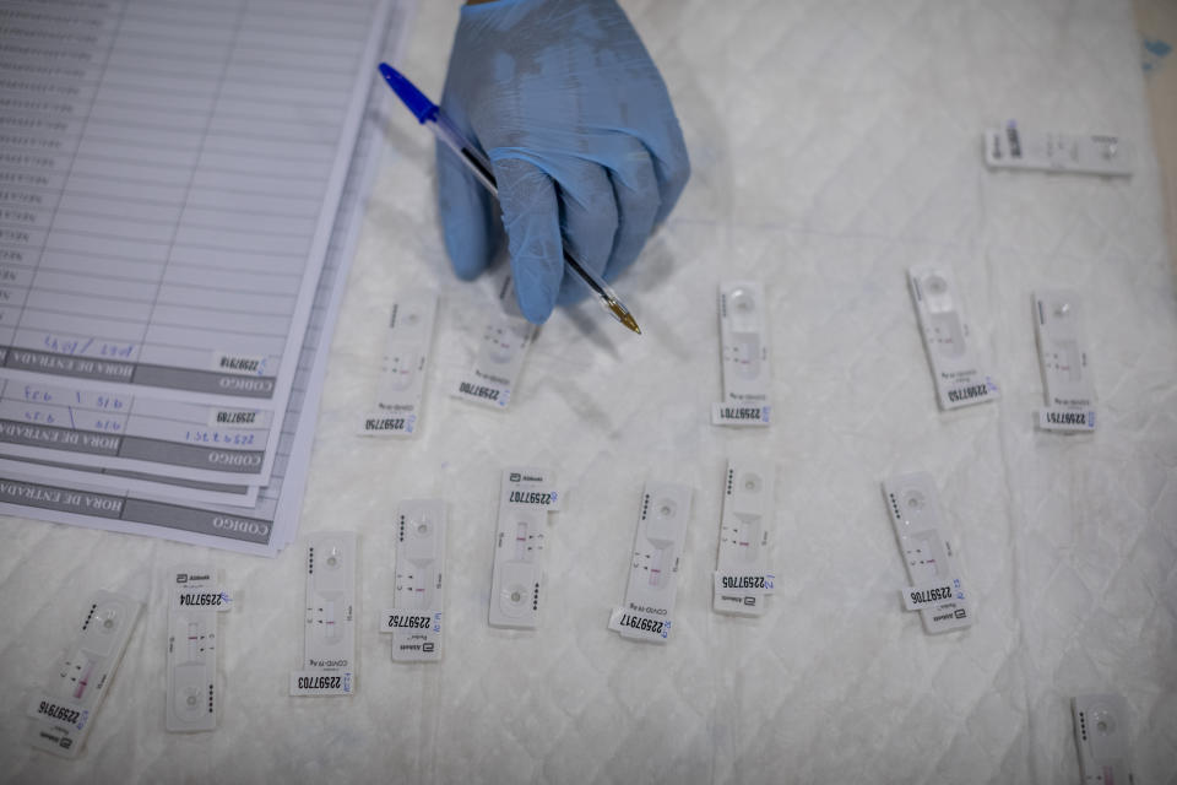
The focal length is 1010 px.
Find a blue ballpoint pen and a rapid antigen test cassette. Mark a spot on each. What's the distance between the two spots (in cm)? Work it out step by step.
Blue ballpoint pen: at (486, 178), depth ≈ 40.4 cm
Rapid antigen test cassette: at (82, 675), depth ≈ 37.7 cm
Difference across the image ≈ 24.2 cm
Depth difference = 40.4 − 37.7 = 2.7 cm
Straight-line distance = √(difference across the image² + depth difference²) = √(24.2² + 2.7²) = 24.4 cm
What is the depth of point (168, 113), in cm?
44.9
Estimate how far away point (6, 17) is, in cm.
46.7
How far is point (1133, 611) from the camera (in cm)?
38.5
